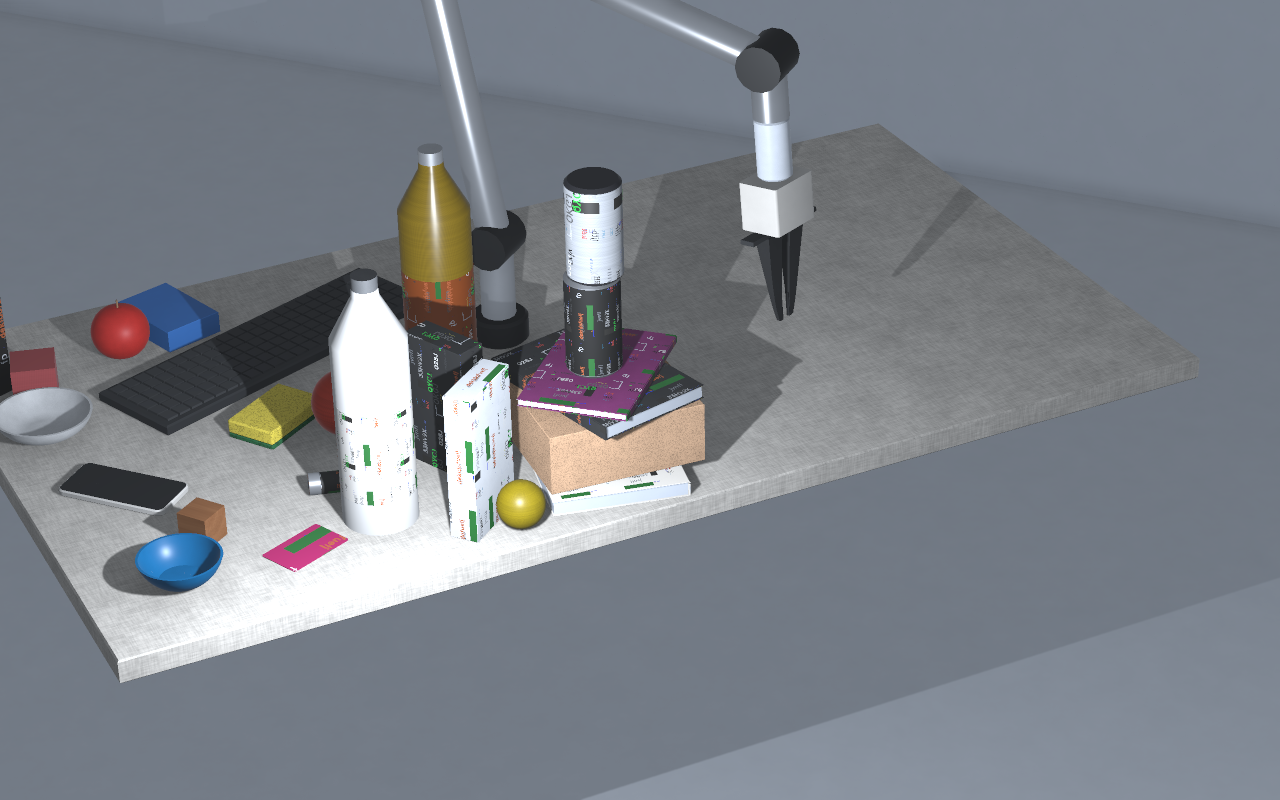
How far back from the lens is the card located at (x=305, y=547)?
Approximately 345 centimetres.
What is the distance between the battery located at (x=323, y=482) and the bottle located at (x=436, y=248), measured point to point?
Approximately 32 centimetres.
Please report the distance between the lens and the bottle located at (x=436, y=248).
Approximately 365 centimetres.
